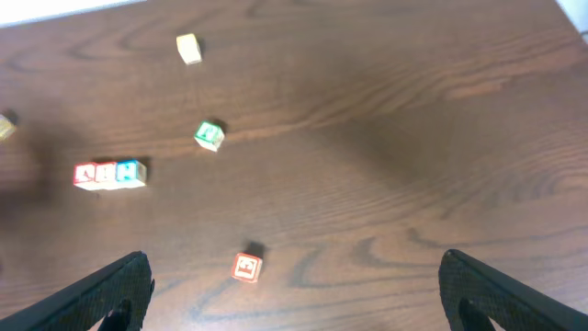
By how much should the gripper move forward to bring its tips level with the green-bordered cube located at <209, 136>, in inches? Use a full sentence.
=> Along the tool axis, the green-bordered cube located at <209, 136> sits beyond the tool tip by 13.4 inches.
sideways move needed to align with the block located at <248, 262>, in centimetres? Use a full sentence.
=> Relative to the jaws, the side-to-side position of the block located at <248, 262> is 5.6 centimetres left.
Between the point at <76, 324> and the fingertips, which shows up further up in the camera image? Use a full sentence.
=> In the camera image, the fingertips appear further up.
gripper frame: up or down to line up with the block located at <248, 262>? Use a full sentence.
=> In the gripper's frame, pointing straight at the block located at <248, 262> requires the gripper to move down.
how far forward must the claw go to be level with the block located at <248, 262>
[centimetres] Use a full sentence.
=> Depth-wise, along the approach, the block located at <248, 262> lies in front of the fingers by 22.0 centimetres.
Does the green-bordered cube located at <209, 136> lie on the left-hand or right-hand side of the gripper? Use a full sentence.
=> Relative to my fingers, the green-bordered cube located at <209, 136> is on my left.
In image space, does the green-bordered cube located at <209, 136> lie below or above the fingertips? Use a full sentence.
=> The green-bordered cube located at <209, 136> appears above the fingertips in the picture.
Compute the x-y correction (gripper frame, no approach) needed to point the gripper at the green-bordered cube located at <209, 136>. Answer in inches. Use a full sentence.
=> The sideways and vertical offset from the gripper's axis to the green-bordered cube located at <209, 136> is 4.8 inches left and 2.9 inches down.
